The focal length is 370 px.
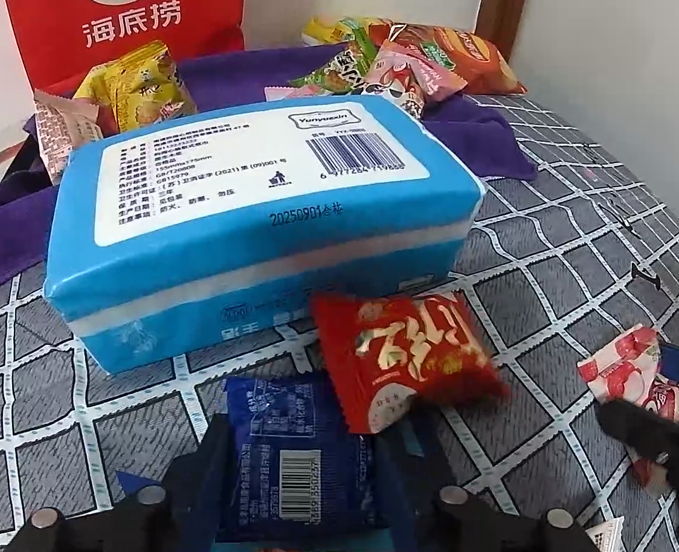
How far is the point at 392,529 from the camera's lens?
7.6 cm

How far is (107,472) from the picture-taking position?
0.310ft

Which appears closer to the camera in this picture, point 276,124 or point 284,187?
point 284,187

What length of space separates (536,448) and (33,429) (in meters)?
0.198

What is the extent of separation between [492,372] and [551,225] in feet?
0.500

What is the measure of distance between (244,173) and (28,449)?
0.132m

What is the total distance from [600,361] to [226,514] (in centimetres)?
17.3

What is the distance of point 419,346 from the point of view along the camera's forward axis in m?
0.121

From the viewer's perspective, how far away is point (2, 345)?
120mm

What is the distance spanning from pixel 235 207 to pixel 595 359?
172 mm

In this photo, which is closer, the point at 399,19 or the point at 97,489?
the point at 97,489

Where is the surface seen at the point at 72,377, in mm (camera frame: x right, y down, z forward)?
(-105, 37, 115)

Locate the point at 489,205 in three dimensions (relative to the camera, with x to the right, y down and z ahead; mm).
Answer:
(97, -48, 224)

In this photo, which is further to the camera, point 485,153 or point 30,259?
point 485,153

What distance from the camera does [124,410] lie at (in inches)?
4.34

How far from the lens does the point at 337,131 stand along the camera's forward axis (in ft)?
0.457

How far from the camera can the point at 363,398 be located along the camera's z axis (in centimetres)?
11.1

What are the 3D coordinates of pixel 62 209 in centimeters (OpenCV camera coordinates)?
(-9.4, -2.7, 10.1)

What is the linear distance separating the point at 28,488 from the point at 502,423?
183 millimetres

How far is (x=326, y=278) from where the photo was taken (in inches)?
5.29

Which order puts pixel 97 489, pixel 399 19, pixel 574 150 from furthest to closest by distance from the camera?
pixel 399 19 → pixel 574 150 → pixel 97 489

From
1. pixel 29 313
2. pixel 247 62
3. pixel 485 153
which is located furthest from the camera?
pixel 247 62

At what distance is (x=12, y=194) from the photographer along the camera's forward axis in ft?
0.469
